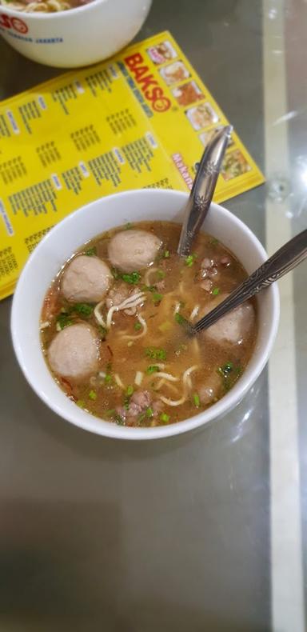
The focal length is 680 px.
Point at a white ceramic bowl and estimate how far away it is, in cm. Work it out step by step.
Position in the image: (85, 232)
Edges: (11, 328), (265, 256)
Span in pixels = √((265 − 11)² + (328 − 256)²) = 264 px
True span ≈ 17.0 cm
Depth = focal length × true span ÷ span in pixels = 680 × 17.0 ÷ 264 = 43.8 cm
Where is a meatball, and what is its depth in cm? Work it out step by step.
Position in the image: (74, 352)
Edges: (63, 377), (86, 325)
Span in pixels = √((86 − 63)² + (377 − 325)²) = 57 px
True span ≈ 3.7 cm
Depth = focal length × true span ÷ span in pixels = 680 × 3.7 ÷ 57 = 44.1 cm
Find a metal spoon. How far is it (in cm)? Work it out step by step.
Position in the image: (202, 189)
Edges: (181, 256), (228, 125)
Span in pixels = √((228 − 181)² + (256 − 125)²) = 139 px
True span ≈ 8.4 cm
Depth = focal length × true span ÷ span in pixels = 680 × 8.4 ÷ 139 = 41.1 cm
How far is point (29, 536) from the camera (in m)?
0.475
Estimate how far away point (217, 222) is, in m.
0.441
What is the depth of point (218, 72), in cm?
58.9
